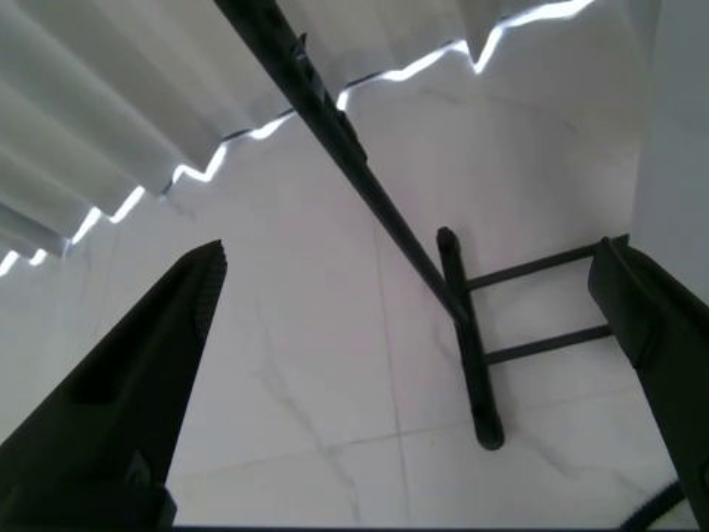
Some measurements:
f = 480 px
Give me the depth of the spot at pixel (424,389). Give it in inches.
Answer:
~32.8 in
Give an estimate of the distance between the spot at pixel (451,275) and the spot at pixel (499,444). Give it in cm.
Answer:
~30.6 cm
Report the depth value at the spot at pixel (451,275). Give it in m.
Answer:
~0.892 m
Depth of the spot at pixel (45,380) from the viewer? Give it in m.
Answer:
~1.251 m
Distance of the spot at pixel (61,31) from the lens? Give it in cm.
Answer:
~102.2 cm
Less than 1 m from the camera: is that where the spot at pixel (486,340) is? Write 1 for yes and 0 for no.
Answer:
1
